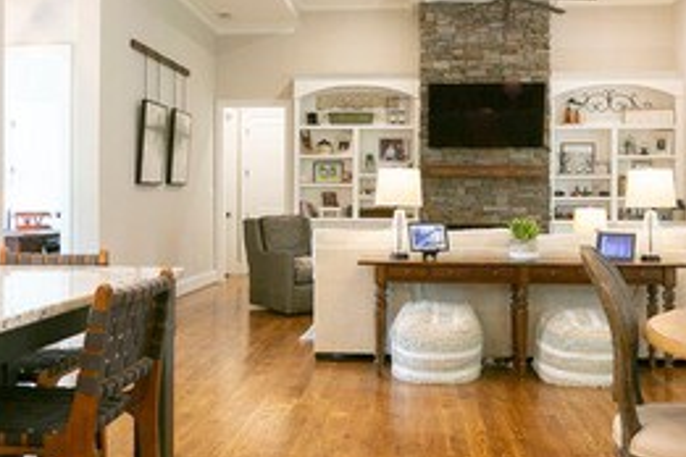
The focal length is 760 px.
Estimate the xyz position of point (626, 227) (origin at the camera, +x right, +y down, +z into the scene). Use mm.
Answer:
(1885, -13, 5020)

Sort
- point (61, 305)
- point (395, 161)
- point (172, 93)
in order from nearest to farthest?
point (61, 305)
point (172, 93)
point (395, 161)

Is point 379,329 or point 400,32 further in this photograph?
point 400,32

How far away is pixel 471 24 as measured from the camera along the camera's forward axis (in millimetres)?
8760

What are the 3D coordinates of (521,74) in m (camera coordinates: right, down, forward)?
(2.08, -1.79, 8.77)

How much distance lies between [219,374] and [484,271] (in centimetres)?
179

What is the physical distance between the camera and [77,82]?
610cm

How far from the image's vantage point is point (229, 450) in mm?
3462

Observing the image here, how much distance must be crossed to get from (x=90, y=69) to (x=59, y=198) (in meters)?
2.45

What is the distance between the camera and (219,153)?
377 inches

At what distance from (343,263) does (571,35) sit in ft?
17.7

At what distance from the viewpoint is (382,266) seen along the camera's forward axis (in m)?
4.80

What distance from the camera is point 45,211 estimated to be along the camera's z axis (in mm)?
7936

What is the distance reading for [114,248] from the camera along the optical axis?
6.40 m

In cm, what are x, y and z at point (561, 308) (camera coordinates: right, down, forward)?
(141, 51, 490)

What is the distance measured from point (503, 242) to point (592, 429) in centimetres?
201

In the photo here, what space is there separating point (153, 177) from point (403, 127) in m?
3.25

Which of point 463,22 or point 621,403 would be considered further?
point 463,22

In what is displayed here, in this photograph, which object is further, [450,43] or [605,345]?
[450,43]

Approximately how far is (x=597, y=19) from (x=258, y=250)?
5040 millimetres

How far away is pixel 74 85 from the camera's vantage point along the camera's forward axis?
6.13 m

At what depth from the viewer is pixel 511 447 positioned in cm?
346

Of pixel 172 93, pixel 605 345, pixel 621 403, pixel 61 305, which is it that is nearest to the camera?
pixel 61 305
